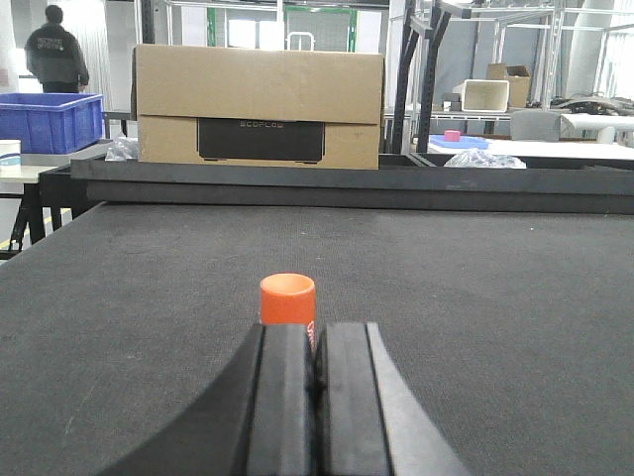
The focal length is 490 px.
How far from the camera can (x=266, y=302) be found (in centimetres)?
38.7

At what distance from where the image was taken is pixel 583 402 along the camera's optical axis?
376 mm

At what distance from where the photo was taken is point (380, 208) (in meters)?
0.920

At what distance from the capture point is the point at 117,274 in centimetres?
60.1

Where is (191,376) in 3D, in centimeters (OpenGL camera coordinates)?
(-9.2, -13.0, -39.9)

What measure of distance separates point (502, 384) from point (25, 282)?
20.42 inches

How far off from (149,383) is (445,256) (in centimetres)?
44.3

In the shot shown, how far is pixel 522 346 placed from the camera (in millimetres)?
455

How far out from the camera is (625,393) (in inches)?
15.29

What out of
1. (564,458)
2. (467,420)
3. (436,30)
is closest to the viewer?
(564,458)

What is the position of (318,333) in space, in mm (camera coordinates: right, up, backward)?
(13, -118, -492)

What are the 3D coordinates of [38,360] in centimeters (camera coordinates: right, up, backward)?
(-22.7, -12.2, -41.9)

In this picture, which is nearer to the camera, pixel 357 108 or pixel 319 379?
pixel 319 379

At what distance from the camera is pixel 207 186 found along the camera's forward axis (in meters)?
0.901

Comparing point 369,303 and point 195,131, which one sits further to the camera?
point 195,131

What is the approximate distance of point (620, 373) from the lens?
1.364 ft

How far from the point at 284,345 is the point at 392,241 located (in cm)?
66.1

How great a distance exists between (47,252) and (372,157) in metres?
0.564

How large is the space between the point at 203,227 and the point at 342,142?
0.305 metres

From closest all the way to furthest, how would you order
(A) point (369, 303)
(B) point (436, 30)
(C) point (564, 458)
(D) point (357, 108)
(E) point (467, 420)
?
(C) point (564, 458) → (E) point (467, 420) → (A) point (369, 303) → (D) point (357, 108) → (B) point (436, 30)

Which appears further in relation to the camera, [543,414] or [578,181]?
[578,181]

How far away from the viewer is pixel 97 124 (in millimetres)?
1661
